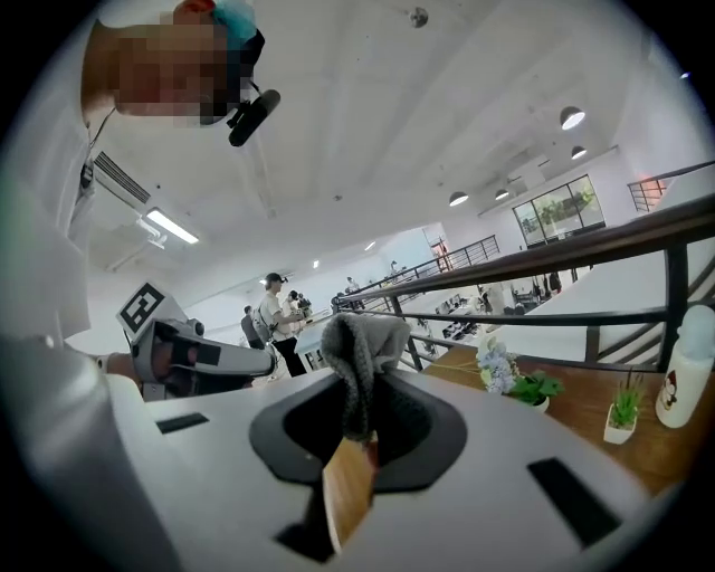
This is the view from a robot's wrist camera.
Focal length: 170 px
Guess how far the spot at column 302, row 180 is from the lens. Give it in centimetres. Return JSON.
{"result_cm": 303.5}
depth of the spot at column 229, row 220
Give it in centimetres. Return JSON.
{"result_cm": 303.8}
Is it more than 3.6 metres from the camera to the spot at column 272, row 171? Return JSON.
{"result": false}
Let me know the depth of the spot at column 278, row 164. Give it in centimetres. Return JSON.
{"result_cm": 242.3}
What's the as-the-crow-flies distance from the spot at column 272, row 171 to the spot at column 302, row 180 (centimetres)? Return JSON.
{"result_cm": 67.7}
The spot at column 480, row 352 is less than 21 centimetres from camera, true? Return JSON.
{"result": false}
